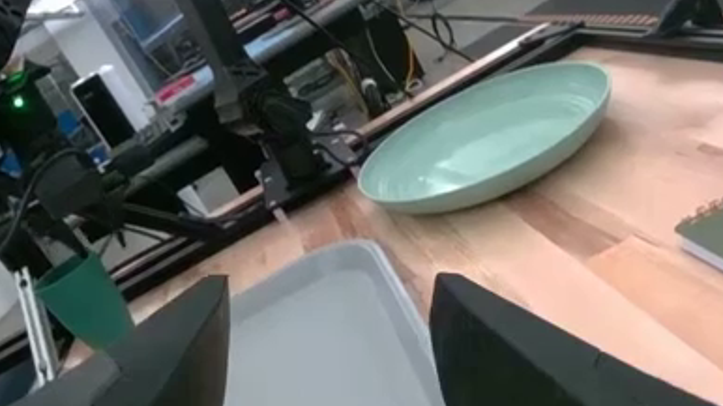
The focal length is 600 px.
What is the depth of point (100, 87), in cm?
209.5
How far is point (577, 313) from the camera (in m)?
0.36
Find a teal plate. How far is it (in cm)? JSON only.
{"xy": [502, 131], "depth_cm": 64.0}
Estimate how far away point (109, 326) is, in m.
0.68
